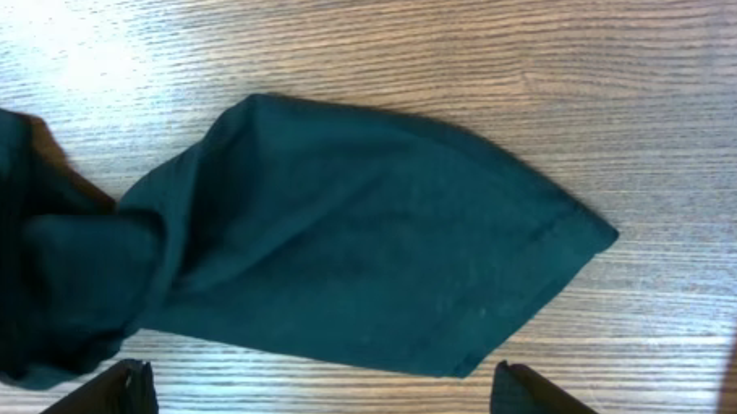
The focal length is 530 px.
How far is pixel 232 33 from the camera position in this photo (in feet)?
0.801

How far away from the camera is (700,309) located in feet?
0.868

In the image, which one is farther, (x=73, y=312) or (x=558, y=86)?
(x=73, y=312)

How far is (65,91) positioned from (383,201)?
175 millimetres

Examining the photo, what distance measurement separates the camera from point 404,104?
0.813 ft

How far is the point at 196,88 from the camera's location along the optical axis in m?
0.254

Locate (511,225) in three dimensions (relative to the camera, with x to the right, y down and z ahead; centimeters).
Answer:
(6.8, 0.9, 25.9)

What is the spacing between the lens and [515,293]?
0.886 ft

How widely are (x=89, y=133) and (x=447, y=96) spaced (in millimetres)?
186

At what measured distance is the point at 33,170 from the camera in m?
0.273

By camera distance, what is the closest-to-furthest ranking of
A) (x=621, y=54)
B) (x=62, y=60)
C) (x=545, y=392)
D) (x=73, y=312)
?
(x=545, y=392), (x=621, y=54), (x=62, y=60), (x=73, y=312)

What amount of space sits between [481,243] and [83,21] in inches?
8.94

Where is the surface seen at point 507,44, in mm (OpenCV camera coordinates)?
(61, -72, 236)

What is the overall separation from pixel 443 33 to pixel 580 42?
2.32 inches

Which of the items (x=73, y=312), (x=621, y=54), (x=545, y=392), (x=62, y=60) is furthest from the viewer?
(x=73, y=312)

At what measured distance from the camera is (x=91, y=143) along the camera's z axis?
0.268 m

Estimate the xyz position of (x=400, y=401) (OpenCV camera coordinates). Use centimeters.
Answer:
(1.7, 10.8, 29.7)

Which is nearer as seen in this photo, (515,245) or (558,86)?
(558,86)

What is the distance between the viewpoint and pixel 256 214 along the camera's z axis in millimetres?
267

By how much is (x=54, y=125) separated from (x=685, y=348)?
34.2 cm

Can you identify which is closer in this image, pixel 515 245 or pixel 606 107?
pixel 606 107

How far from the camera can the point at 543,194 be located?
0.253 m
